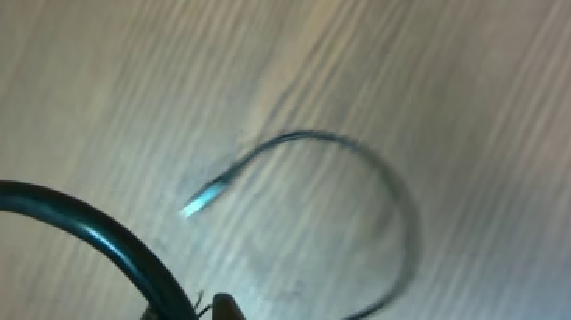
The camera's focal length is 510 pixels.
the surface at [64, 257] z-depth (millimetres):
391
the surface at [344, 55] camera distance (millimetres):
392
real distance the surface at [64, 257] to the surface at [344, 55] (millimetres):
274
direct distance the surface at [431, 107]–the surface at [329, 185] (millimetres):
94
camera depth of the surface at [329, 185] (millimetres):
389
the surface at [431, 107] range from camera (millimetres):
389
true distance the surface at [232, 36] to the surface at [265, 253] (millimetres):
171
